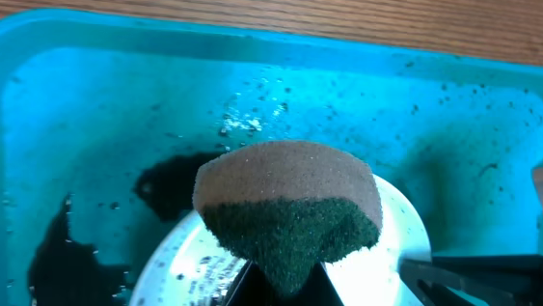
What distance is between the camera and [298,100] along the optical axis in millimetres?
196

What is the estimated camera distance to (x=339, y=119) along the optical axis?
0.668 ft

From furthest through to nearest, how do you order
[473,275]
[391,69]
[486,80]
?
[486,80] → [391,69] → [473,275]

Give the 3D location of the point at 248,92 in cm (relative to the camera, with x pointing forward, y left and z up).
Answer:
(18.8, 1.4, 3.6)

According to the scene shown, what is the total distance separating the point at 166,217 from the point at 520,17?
0.30 meters

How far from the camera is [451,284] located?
0.18 meters

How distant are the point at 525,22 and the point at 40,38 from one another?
32.5 centimetres

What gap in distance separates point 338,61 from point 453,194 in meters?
0.14

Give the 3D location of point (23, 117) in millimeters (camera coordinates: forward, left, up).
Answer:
(163, 126, 18)

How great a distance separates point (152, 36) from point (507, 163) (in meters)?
0.27

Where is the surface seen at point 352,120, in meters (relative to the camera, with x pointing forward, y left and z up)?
(0.206, -0.054, 0.022)

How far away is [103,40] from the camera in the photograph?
161mm

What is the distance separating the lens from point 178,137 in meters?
0.18

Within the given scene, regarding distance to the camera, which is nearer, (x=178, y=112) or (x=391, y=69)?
(x=178, y=112)

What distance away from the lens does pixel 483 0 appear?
0.740ft

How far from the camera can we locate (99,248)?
17.8 cm

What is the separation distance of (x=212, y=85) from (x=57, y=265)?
130mm

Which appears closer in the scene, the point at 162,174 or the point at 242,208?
the point at 242,208

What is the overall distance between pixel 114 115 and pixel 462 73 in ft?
0.75

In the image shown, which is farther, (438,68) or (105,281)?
(438,68)

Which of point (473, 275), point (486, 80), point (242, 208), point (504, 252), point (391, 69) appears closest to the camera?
point (242, 208)

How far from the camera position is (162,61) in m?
0.17

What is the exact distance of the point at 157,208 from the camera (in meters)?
0.18
